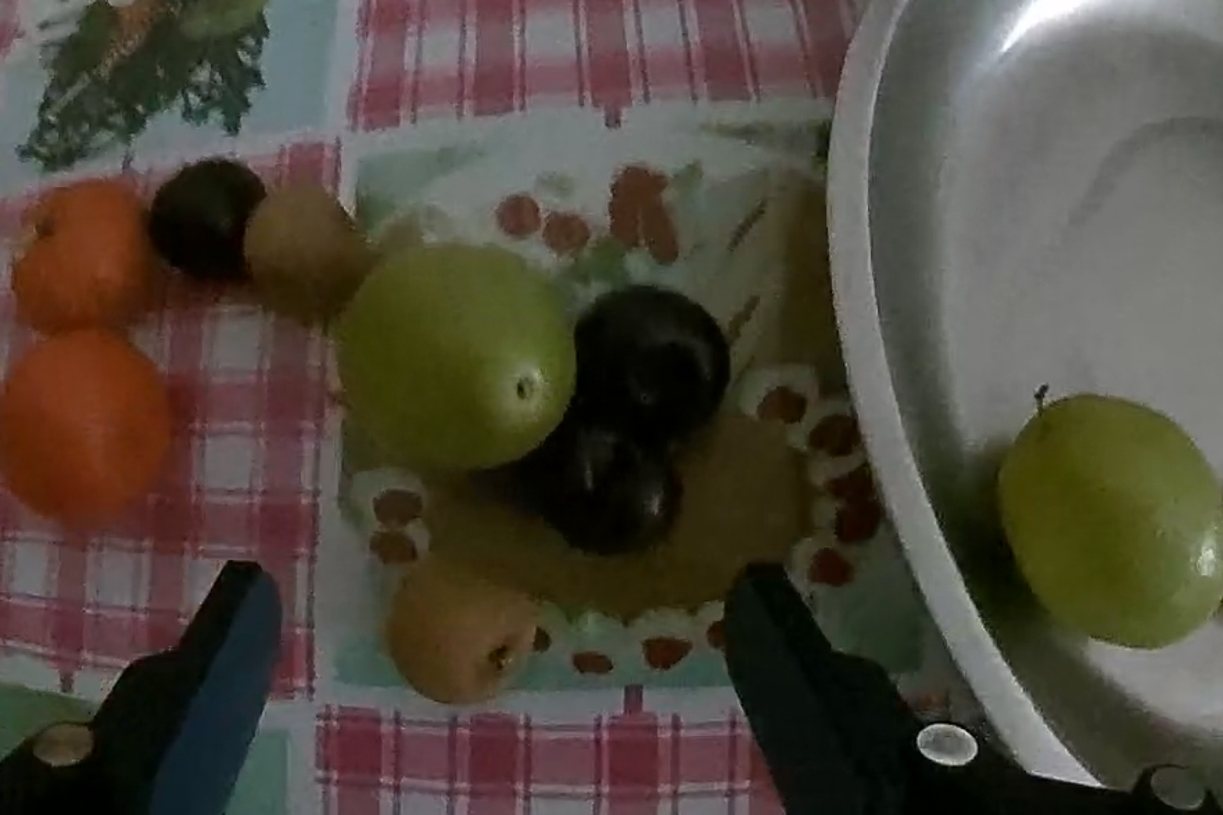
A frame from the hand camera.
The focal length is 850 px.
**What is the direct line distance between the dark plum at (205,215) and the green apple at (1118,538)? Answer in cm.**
Roughly 18.1 centimeters

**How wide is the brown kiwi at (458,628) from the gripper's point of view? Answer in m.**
Roughly 0.024 meters

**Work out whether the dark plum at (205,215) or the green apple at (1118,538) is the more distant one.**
The dark plum

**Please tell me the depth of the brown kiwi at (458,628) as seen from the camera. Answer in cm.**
Roughly 13.4 centimeters

